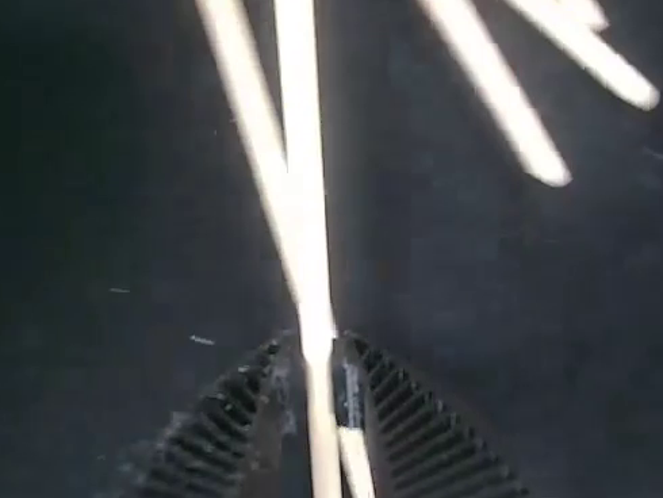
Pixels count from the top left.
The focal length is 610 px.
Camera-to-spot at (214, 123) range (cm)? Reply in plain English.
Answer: It's about 13.2cm away.
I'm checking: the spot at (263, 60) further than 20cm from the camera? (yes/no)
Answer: No
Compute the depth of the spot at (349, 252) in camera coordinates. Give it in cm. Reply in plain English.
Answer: That's 14.3cm.
